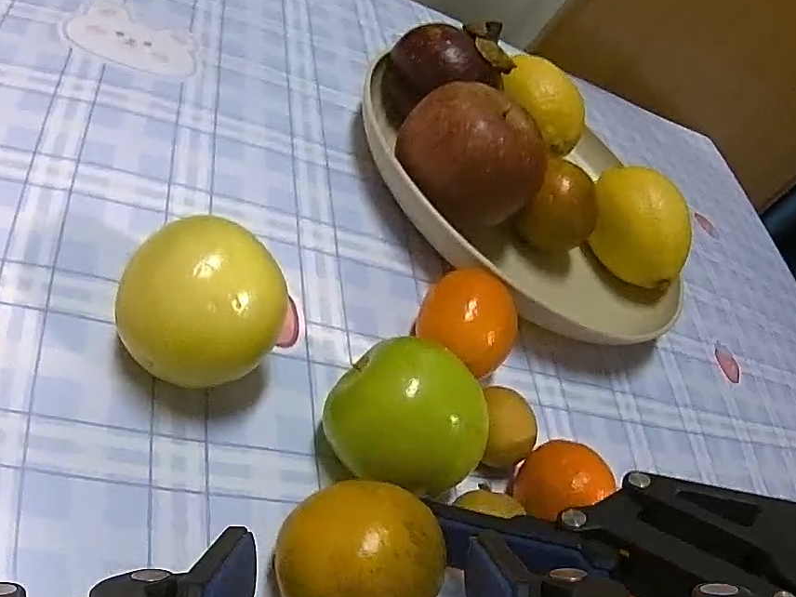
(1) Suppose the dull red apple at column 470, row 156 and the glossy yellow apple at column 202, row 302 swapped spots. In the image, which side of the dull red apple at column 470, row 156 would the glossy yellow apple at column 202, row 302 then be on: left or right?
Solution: right
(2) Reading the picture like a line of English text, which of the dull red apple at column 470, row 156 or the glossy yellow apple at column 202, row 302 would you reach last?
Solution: the dull red apple
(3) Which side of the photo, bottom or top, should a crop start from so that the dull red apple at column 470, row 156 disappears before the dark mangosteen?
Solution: bottom
